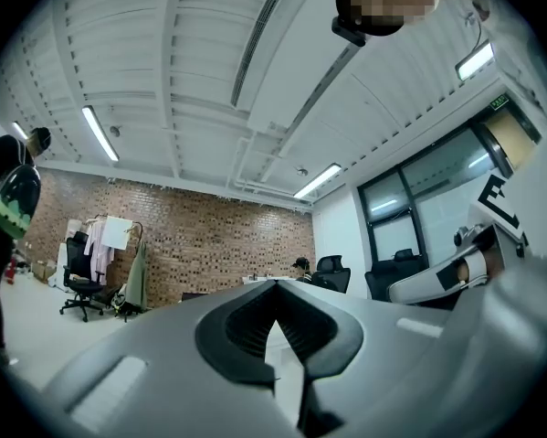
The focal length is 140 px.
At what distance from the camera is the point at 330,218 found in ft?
9.965

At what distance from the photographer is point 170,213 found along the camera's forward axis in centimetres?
220.3

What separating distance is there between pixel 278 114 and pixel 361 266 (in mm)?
2654

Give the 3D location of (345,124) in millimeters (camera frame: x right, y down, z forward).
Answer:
(1032, -1335, 1586)

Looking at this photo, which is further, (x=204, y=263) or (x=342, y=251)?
(x=342, y=251)

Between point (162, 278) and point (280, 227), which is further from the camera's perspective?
point (280, 227)

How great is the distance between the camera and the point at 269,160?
232.4cm

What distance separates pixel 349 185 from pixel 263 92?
2.363 meters

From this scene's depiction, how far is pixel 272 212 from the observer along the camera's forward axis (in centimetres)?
316.4

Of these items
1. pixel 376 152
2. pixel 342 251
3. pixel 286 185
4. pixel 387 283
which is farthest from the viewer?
pixel 286 185

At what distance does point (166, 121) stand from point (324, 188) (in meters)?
3.278

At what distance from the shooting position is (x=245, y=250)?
2639 millimetres

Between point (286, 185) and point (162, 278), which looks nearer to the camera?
point (162, 278)

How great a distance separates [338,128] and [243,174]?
76.51 inches

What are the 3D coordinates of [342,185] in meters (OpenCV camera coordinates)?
(1.519, -0.733, 2.769)

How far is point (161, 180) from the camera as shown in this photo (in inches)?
87.77

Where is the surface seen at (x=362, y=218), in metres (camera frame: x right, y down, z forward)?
(1.734, -0.008, 2.426)

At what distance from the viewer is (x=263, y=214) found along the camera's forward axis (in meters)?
3.047

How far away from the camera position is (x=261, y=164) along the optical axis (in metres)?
2.462

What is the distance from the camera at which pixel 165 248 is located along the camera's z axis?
6.625 ft

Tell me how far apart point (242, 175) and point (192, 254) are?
1841 mm

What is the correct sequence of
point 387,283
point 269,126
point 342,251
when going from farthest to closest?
1. point 342,251
2. point 269,126
3. point 387,283

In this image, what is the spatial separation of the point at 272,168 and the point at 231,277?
2115mm
